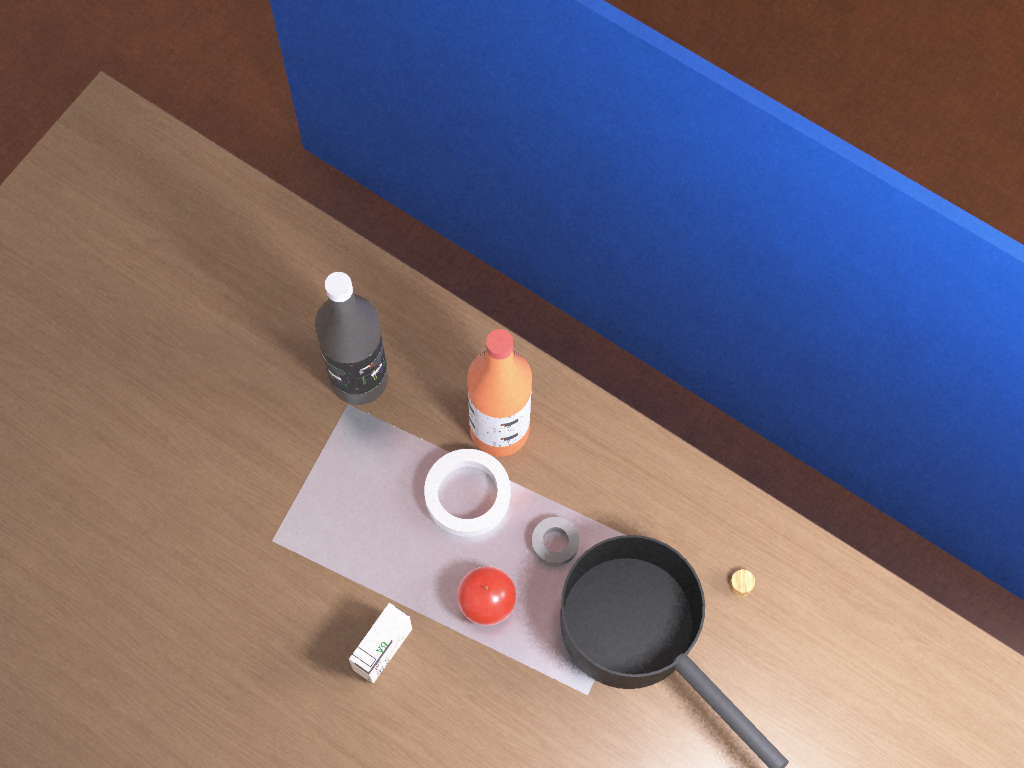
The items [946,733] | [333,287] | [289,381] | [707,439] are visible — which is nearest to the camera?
[333,287]

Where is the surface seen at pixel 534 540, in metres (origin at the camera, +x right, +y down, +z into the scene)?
(0.028, 0.194, 2.088)

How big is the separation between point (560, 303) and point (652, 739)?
115.2 cm

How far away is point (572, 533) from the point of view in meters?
2.092

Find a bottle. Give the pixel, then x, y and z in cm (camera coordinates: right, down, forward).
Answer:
(351, 343), at (-18.9, -4.8, 198.4)

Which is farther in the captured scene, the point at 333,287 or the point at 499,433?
the point at 499,433

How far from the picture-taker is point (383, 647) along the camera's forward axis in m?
1.986

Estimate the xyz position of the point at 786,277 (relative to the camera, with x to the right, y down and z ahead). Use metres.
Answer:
(0.392, -0.152, 2.407)

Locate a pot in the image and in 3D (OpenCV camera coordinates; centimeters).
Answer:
(644, 625), at (16.2, 29.6, 206.8)

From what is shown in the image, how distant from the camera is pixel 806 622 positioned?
207.5cm

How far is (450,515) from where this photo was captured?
6.868 ft

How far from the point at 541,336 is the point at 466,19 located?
81.3 cm

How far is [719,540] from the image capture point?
2110 mm

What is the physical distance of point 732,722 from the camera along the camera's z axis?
1923 mm

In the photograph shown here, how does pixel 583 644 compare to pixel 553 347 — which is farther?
pixel 553 347

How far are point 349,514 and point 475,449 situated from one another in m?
0.178

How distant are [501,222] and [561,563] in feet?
3.071

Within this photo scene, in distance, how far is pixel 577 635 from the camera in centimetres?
206.3

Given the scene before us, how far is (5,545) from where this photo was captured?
2.101 metres
